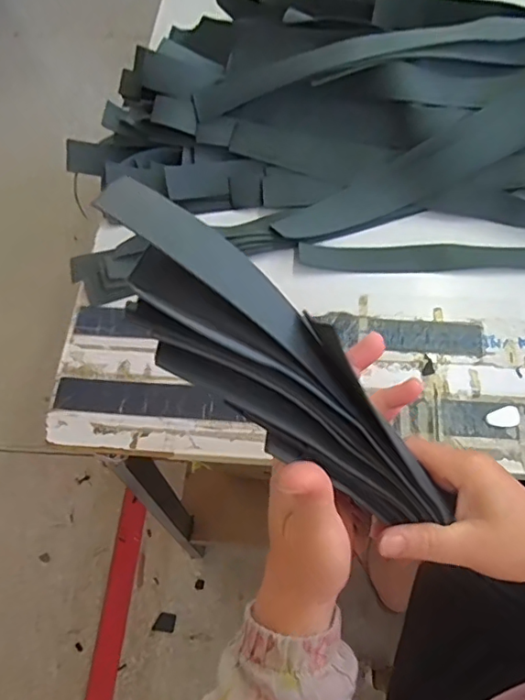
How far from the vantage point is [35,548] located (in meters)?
1.189

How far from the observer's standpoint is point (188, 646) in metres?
1.067

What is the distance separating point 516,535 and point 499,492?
26 millimetres

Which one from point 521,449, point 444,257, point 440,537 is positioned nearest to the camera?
point 440,537

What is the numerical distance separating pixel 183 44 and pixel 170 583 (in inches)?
38.78

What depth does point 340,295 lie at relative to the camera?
0.616 metres

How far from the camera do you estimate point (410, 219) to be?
2.157 ft

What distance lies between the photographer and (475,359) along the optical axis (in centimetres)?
56.2

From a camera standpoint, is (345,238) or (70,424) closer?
(70,424)

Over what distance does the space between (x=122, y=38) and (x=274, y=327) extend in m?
2.427

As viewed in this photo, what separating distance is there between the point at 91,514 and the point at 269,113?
95.3 centimetres

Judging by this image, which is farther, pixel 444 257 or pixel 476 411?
pixel 444 257

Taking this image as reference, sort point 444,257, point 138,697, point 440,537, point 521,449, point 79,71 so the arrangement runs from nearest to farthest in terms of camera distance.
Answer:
point 440,537, point 521,449, point 444,257, point 138,697, point 79,71

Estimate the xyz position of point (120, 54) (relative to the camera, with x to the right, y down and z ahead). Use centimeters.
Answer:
(-55.5, -114.6, 229.3)

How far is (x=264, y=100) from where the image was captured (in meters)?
0.681

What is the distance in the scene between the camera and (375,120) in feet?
2.164

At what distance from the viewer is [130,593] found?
110.6cm

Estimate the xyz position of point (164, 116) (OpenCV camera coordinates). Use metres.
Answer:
(-0.116, -0.274, 0.685)

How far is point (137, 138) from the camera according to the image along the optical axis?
0.694 meters

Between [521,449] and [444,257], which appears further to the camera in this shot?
[444,257]

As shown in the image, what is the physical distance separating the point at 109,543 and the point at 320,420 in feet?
3.593

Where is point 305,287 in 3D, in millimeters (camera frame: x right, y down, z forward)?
(50, -68, 623)

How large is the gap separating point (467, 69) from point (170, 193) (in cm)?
36.7
